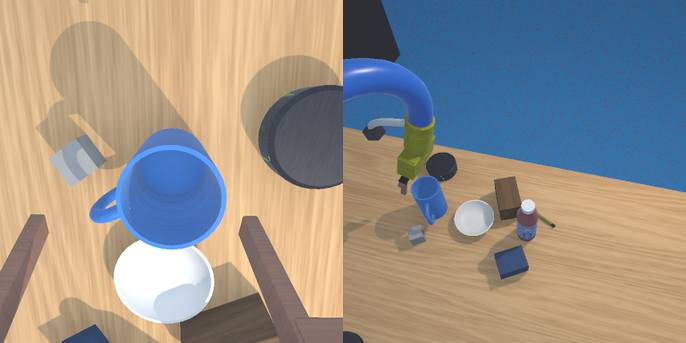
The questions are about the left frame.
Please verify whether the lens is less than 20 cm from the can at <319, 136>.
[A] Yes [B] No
B
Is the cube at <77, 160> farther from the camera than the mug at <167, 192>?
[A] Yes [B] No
B
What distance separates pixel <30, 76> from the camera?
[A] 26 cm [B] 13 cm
A
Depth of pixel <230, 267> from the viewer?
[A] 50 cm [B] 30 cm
B
